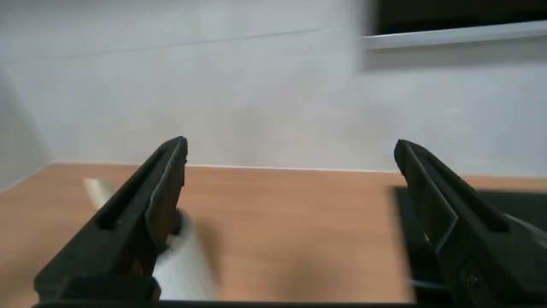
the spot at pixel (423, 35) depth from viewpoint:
59.2 cm
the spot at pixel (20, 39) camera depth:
91.6 cm
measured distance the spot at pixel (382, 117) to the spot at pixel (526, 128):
37.0 cm
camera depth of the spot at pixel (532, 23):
55.8 cm
